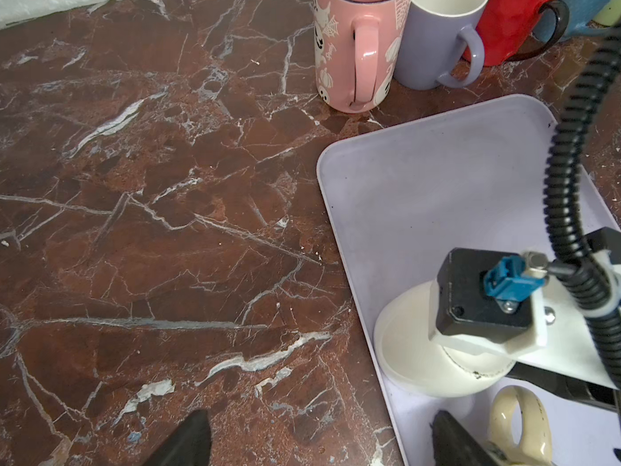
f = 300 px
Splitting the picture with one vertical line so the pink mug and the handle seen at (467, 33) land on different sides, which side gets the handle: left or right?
right
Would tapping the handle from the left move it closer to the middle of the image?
no
